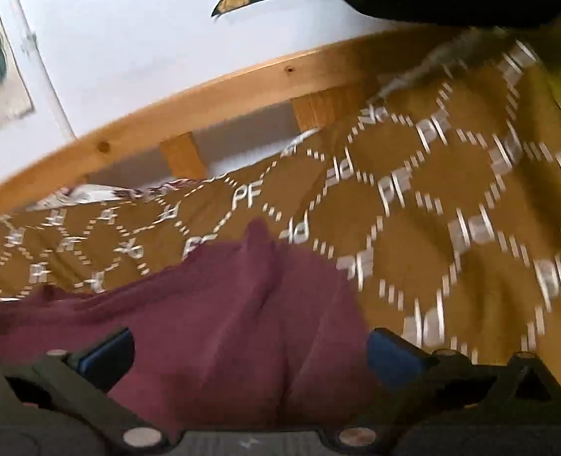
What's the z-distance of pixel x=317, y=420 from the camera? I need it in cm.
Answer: 18.1
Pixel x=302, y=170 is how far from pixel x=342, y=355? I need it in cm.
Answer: 19.6
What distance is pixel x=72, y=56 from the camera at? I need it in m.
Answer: 0.475
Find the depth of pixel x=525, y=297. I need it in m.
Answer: 0.166
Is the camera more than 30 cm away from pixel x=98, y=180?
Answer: Yes
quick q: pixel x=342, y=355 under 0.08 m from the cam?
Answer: No
